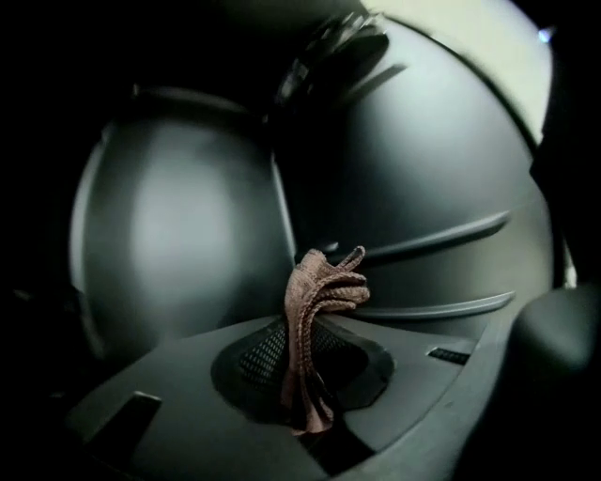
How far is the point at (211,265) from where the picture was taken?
about 16.1 cm
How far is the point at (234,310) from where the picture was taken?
about 16.4 cm
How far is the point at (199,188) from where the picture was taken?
about 16.8 cm
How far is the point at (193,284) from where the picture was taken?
about 14.2 cm
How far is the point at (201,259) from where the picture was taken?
about 15.4 cm
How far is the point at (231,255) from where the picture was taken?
about 18.0 cm
